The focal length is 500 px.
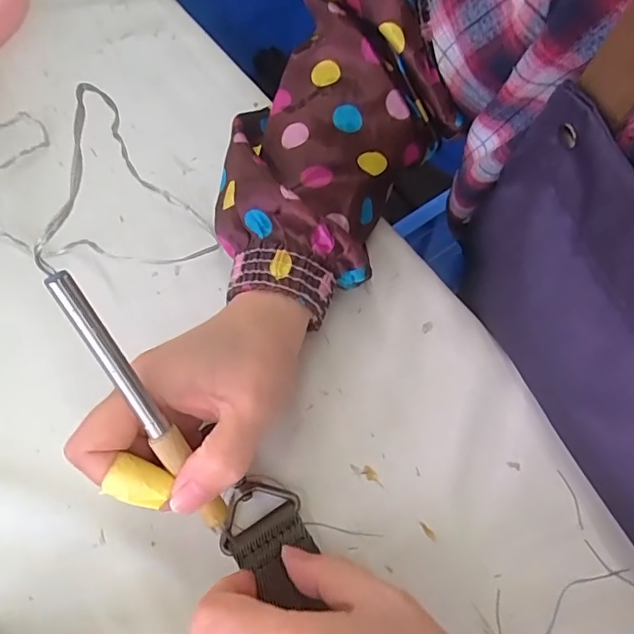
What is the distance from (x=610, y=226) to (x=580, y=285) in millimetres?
31

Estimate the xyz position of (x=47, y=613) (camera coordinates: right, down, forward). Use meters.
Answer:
(-0.126, 0.139, 0.237)

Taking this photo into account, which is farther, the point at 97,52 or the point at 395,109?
the point at 97,52

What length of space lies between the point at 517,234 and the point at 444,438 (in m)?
0.116

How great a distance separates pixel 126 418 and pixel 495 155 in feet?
0.779

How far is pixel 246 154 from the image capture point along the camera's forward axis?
27.7cm

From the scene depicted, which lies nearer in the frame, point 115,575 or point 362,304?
point 115,575

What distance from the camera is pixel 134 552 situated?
9.67 inches

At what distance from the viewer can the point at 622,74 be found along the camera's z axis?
0.697ft

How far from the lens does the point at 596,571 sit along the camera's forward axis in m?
0.231

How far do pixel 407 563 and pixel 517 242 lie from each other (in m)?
0.173

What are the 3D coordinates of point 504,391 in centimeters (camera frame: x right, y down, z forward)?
(10.0, 4.0, 26.9)

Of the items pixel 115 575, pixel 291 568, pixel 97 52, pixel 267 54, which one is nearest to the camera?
pixel 291 568

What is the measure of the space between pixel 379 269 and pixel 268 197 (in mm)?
90

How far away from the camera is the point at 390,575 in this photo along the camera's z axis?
237 mm

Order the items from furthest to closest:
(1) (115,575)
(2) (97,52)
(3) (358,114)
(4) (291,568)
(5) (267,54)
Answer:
(5) (267,54)
(2) (97,52)
(3) (358,114)
(1) (115,575)
(4) (291,568)

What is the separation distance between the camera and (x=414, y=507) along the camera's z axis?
250 mm

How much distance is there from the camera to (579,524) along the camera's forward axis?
23.8cm

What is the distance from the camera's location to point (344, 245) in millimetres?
262

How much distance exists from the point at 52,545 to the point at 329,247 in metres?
0.203

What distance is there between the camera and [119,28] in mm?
449

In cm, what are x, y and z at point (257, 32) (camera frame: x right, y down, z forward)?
(-15.0, -71.5, 127.0)
